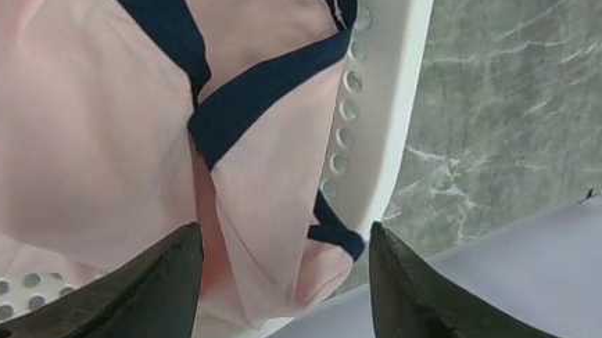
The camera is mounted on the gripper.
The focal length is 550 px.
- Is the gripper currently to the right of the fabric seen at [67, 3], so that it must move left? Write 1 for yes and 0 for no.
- 1
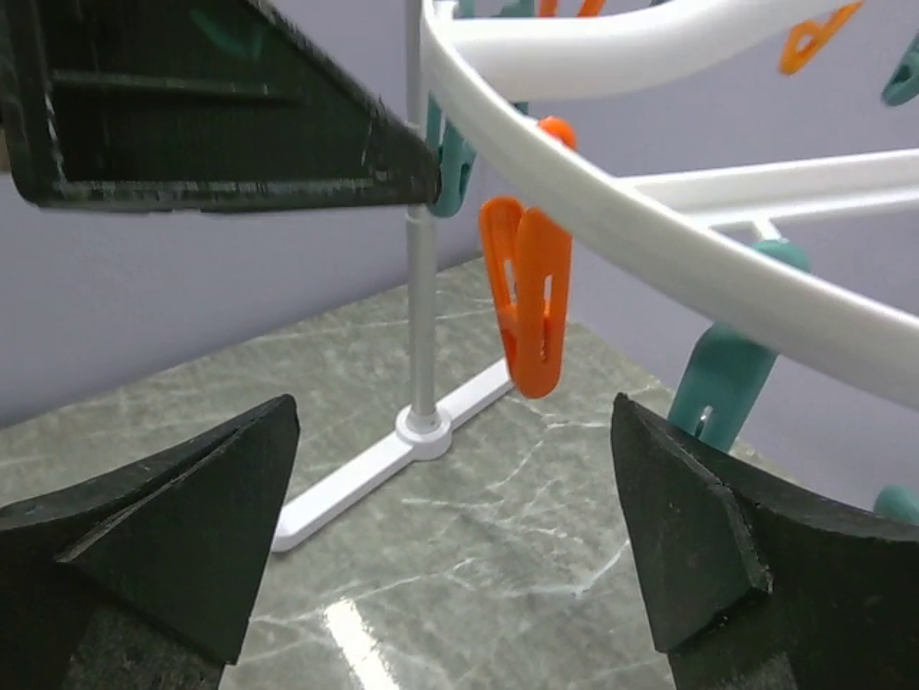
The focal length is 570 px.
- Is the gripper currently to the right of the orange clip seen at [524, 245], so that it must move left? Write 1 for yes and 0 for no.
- 0
